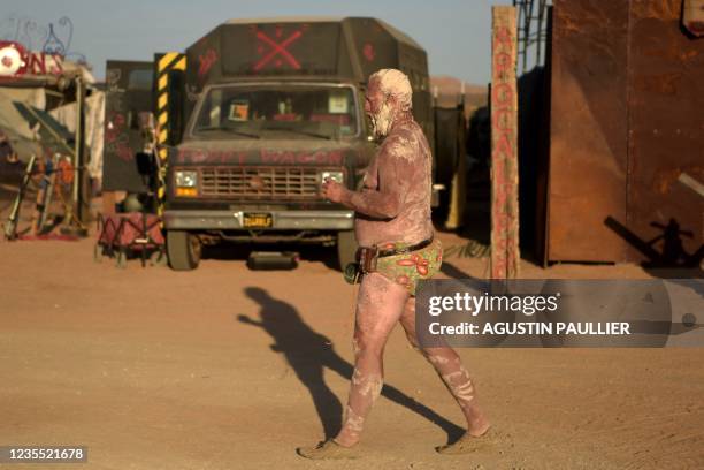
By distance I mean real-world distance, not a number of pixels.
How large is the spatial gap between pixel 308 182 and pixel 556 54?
3426 mm

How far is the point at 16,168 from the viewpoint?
33406 millimetres

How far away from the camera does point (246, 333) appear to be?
382 inches

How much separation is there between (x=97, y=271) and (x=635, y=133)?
21.7 feet

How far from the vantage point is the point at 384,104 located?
18.4 ft

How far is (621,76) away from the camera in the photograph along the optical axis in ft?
45.6

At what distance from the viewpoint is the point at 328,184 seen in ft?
17.9

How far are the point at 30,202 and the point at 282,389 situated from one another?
1987cm

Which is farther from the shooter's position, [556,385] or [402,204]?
[556,385]

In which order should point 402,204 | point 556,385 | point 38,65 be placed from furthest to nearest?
point 38,65 → point 556,385 → point 402,204

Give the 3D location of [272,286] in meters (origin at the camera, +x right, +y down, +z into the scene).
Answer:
(-0.87, 0.56, 12.76)

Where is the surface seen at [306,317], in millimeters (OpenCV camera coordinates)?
(-414, 749, 10680)

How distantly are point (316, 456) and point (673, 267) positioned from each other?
367 inches

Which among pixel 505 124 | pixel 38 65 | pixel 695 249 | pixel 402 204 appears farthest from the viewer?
pixel 38 65

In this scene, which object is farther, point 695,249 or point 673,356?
point 695,249

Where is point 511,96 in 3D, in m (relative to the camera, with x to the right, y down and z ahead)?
(1.50, -1.30, 11.01)

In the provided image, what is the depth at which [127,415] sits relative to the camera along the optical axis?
6523mm

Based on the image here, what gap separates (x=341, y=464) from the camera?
5.52 metres

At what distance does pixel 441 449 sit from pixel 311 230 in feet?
25.1

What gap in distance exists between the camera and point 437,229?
20.0 metres

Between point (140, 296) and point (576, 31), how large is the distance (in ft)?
19.8

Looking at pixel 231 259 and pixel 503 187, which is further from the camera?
pixel 231 259

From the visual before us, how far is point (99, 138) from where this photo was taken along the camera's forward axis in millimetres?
28859
